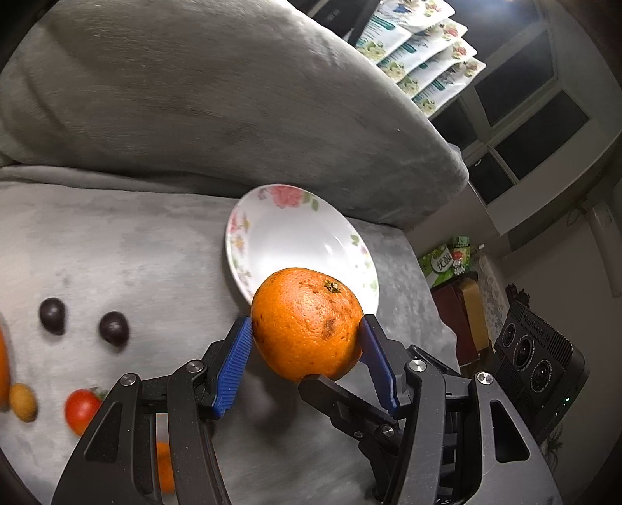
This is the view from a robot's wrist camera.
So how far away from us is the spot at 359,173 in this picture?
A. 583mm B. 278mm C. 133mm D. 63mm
B
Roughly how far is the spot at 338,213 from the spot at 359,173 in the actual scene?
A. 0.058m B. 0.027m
A
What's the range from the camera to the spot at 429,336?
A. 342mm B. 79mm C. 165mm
A
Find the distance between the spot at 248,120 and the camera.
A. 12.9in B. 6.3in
B
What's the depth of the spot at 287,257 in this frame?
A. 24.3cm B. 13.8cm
A
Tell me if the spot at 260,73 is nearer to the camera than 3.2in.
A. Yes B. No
B
